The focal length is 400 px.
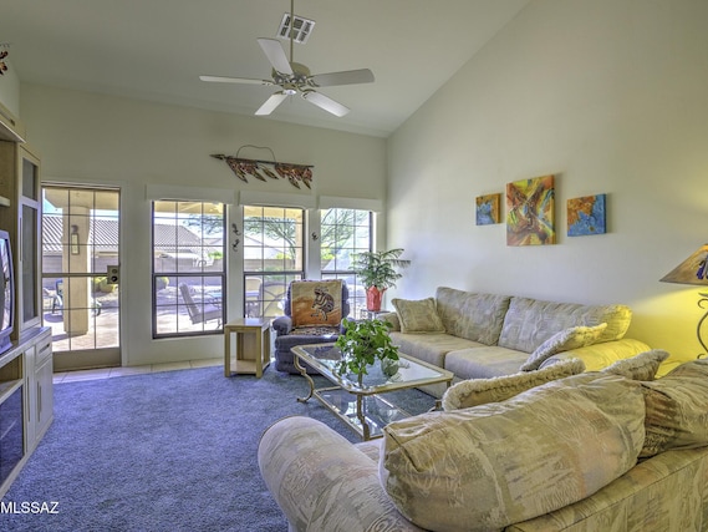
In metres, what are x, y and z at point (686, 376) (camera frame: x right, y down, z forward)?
(1.08, 0.36, 1.31)

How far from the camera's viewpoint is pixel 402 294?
5.65 metres

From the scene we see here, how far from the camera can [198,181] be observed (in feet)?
15.3

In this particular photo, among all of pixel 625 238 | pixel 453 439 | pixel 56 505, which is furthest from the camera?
pixel 625 238

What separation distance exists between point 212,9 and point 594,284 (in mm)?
3894

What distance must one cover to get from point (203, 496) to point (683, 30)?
163 inches

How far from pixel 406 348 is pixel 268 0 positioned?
3.24 meters

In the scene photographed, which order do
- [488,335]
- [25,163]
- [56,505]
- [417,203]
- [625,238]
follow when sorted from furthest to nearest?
[417,203] → [488,335] → [625,238] → [25,163] → [56,505]

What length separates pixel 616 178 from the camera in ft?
10.2

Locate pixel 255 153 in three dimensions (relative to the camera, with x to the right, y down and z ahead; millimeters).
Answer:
(-1225, -1392, 4936)

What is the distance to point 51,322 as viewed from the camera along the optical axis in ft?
13.8

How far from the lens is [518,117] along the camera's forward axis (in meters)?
3.88

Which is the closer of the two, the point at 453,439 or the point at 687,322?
the point at 453,439

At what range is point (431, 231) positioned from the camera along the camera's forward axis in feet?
16.6

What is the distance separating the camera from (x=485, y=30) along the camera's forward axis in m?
4.00

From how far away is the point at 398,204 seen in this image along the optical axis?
563cm

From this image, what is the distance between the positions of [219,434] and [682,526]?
8.33 feet

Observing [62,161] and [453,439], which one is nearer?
[453,439]

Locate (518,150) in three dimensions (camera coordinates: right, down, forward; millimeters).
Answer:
(1592, -1123, 3889)

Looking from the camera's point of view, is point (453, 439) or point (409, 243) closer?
point (453, 439)

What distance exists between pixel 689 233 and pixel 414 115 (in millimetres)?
3441

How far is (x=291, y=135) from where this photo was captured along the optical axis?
16.9 ft

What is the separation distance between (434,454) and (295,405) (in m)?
2.71
